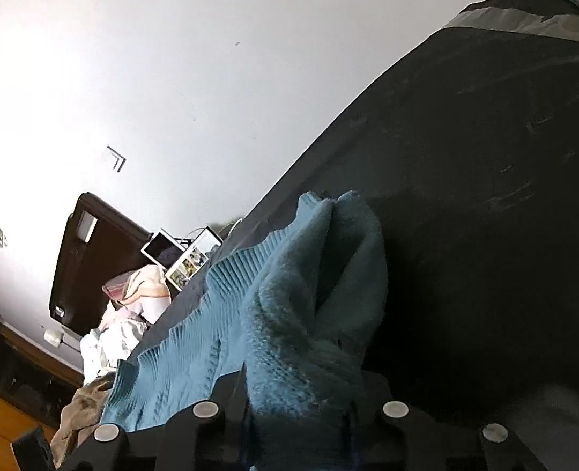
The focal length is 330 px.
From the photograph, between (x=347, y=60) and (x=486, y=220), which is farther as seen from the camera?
(x=347, y=60)

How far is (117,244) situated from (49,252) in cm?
66.3

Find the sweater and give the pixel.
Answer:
(290, 312)

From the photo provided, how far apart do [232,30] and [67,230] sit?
1222 millimetres

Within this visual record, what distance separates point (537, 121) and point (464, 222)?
0.094m

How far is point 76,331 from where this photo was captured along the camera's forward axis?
7.050 ft

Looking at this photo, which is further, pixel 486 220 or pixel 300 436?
pixel 486 220

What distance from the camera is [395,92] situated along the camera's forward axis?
35.3 centimetres

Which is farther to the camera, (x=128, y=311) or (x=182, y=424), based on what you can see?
(x=128, y=311)

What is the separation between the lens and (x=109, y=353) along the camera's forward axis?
1438mm

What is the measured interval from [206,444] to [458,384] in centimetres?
11.5

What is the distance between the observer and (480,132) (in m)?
0.207

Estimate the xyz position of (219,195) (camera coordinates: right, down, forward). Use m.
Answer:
(-0.247, -0.142, 1.134)

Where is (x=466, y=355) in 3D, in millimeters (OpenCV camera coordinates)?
(84, 56, 132)

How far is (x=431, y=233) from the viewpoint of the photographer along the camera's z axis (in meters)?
0.197

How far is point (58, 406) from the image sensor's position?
281.9 centimetres

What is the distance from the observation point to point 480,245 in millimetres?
161

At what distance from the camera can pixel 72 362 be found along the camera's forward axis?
2.843m
